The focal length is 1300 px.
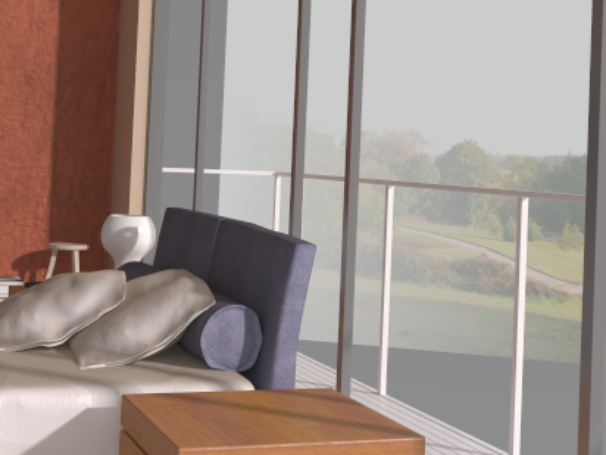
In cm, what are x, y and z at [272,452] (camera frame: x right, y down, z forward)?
(-6, 48, 285)

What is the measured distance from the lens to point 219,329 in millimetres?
3746

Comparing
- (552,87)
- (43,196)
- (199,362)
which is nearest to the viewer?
(199,362)

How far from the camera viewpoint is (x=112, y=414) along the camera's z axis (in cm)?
347

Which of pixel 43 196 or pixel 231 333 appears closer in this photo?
pixel 231 333

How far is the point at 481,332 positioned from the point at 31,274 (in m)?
17.0

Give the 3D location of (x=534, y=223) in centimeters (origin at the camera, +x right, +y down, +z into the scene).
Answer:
(423, -8, 2373)

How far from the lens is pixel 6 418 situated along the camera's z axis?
3386mm

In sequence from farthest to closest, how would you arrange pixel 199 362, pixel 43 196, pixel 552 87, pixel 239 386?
pixel 552 87 > pixel 43 196 > pixel 199 362 > pixel 239 386

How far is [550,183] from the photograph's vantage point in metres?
23.6

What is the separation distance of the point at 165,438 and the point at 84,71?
5.41m

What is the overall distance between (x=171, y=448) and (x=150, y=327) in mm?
1038

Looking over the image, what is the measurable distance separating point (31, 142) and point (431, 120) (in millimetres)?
16966

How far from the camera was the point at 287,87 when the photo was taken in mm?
25383

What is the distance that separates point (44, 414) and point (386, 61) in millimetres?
21649

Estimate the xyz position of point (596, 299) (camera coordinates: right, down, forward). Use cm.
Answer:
(67, 16, 296)

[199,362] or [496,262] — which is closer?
[199,362]

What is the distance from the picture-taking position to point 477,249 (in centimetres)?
2414

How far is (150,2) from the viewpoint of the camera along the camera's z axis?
754 cm

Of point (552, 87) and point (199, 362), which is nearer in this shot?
point (199, 362)

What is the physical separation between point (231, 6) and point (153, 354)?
2241 centimetres

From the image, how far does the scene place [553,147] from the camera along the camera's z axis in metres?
23.5

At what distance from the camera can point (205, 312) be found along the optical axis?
12.5 ft
